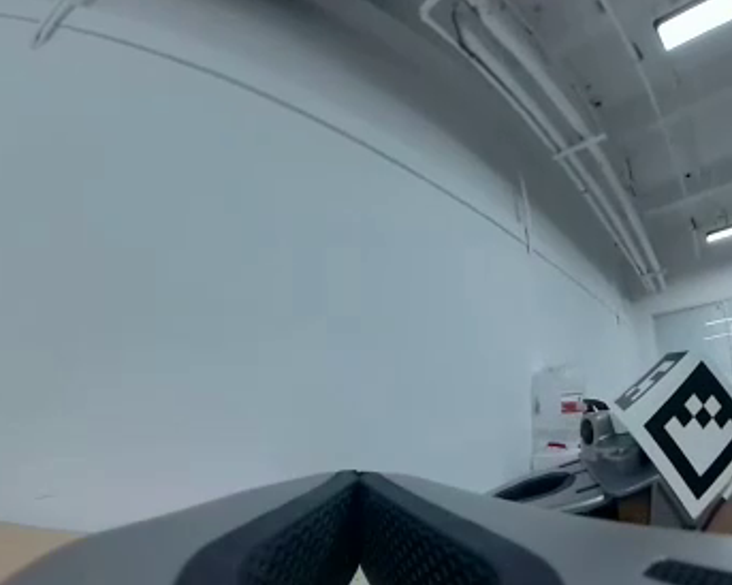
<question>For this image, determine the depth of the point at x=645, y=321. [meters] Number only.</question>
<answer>4.261</answer>
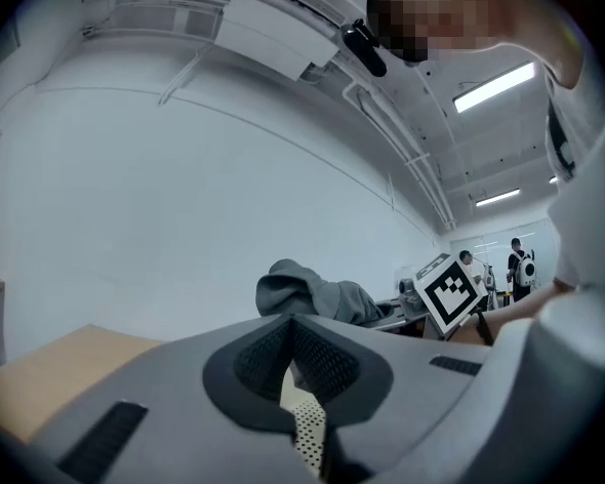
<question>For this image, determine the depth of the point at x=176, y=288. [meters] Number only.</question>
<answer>0.584</answer>
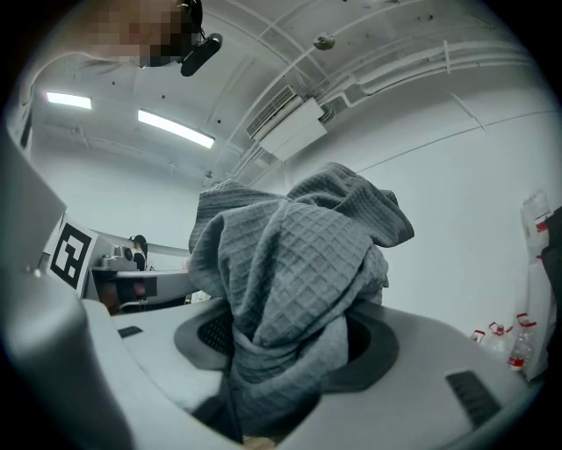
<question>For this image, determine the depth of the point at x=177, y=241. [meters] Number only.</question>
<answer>2.222</answer>
